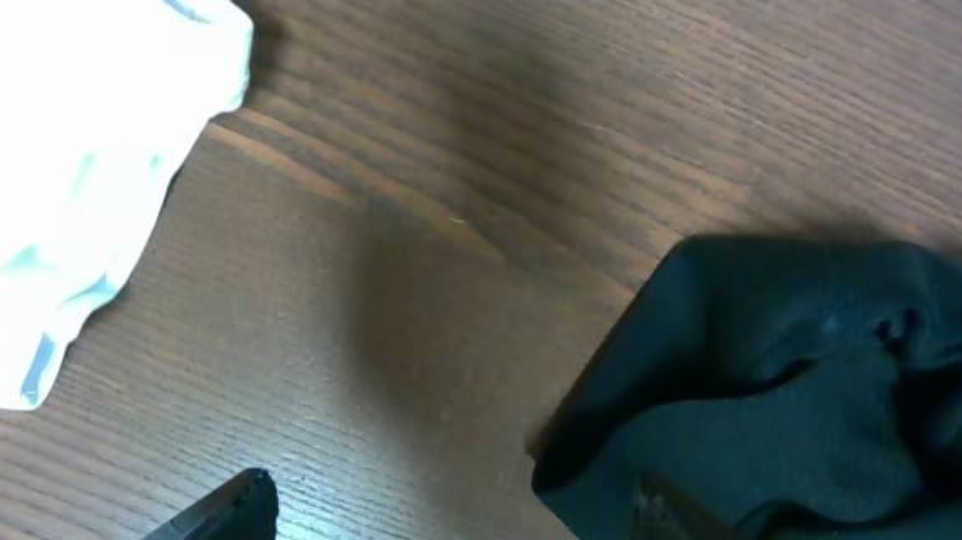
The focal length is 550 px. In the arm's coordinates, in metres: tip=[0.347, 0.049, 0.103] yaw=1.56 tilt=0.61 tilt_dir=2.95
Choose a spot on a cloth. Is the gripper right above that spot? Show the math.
Cloth: at (775, 390)
Where the gripper would land: (403, 436)
Offset right in the image: about 0.144 m
Offset up in the image: about 0.018 m
Image right, in the arm's axes = (cos(yaw), sin(yaw)) = (cos(1.56), sin(1.56)) = (0.011, 1.000)
Image up, in the arm's axes = (-sin(yaw), cos(yaw)) = (-1.000, 0.011)
Move = offset right * image right + offset up * image up = 0.144 * (0.011, 1.000) + 0.018 * (-1.000, 0.011) = (-0.016, 0.144) m
New position = tip + move = (0.347, 0.049) + (-0.016, 0.144) = (0.331, 0.193) m
Length of the move = sqrt((-0.016)^2 + 0.144^2) = 0.145 m
Lined up (within 0.02 m)? 0.145 >= 0.02, so no
